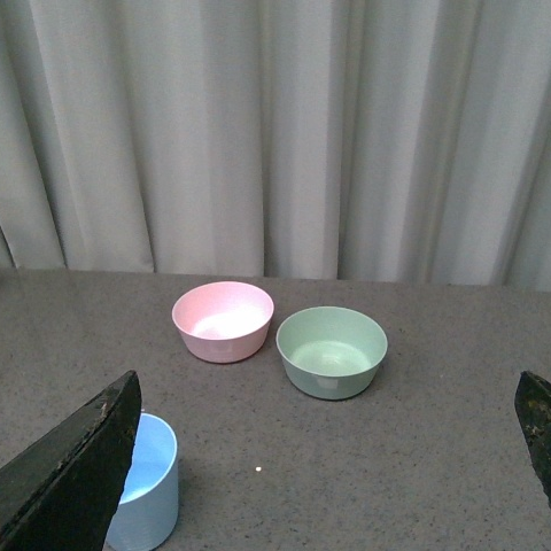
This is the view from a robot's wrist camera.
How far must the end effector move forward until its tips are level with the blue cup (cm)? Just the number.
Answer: 11.2
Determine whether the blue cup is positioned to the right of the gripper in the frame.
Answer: No.
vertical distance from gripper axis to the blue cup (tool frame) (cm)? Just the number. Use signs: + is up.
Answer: -23.0
